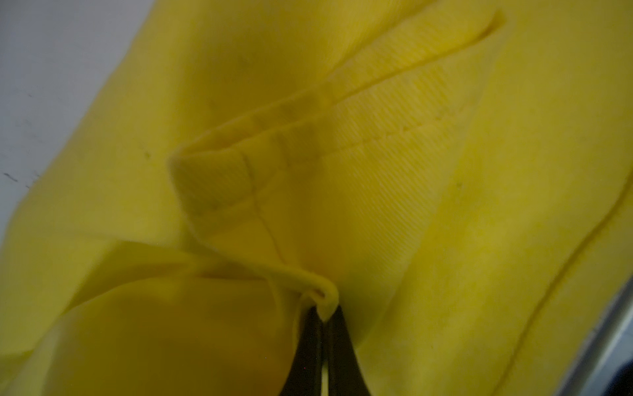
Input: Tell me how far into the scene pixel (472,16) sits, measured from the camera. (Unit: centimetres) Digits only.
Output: 6.7
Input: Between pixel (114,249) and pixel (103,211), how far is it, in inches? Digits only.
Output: 0.7
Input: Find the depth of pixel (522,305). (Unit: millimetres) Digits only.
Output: 82
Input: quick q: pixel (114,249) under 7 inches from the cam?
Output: Yes
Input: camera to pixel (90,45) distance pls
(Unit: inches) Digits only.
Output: 4.0
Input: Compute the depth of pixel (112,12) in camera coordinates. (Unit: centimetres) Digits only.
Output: 9.9
